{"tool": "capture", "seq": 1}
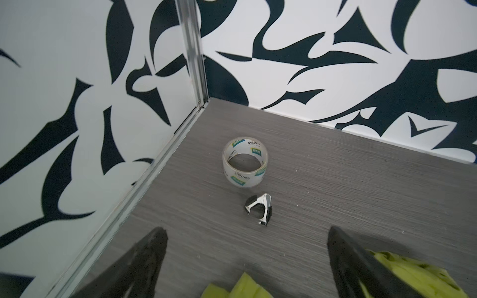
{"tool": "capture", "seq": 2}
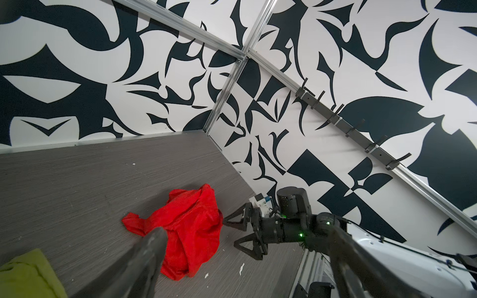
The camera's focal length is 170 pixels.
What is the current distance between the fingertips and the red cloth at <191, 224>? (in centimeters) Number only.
39.5
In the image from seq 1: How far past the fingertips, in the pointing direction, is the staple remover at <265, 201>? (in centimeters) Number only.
16.4
